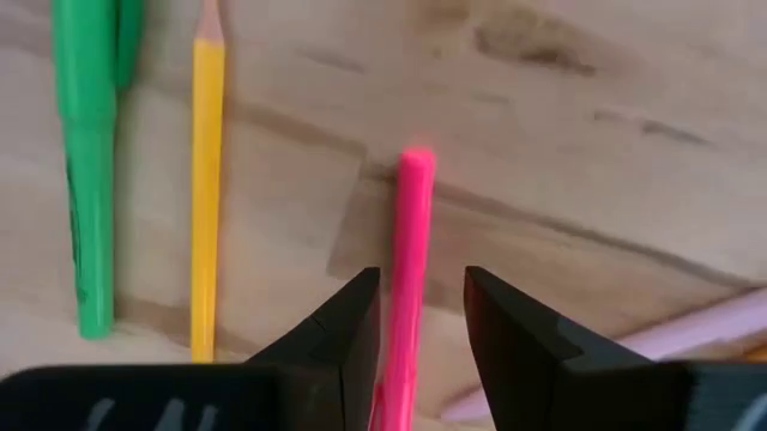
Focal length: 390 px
the pink pen @ [414, 241] in-plane end effector correction - Left by 0 centimetres / up by 1 centimetre
hand lateral shift for the green pen @ [84, 157] - Left by 9 centimetres
sideways offset of the yellow pencil from fingertips - Left by 6 centimetres
